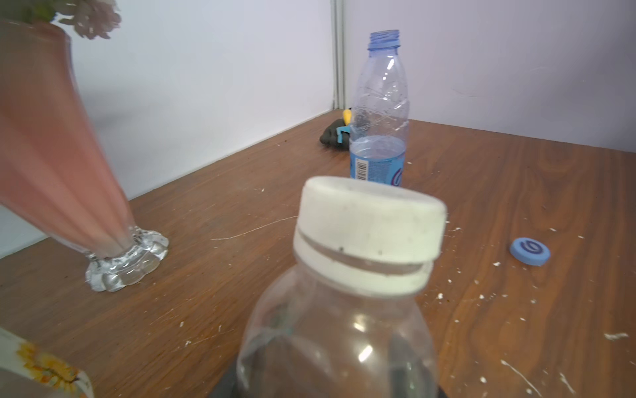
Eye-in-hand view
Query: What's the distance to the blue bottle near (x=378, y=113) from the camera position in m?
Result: 0.241
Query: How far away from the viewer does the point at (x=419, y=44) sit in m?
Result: 0.539
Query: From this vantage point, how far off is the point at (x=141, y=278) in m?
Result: 0.274
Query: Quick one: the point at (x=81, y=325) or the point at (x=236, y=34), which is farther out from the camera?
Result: point at (x=236, y=34)
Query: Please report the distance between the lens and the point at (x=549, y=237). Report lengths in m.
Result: 0.269
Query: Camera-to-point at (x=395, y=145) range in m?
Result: 0.259
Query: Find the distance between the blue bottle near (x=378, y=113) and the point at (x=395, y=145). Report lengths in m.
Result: 0.041
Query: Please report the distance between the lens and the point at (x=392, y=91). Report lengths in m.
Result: 0.233
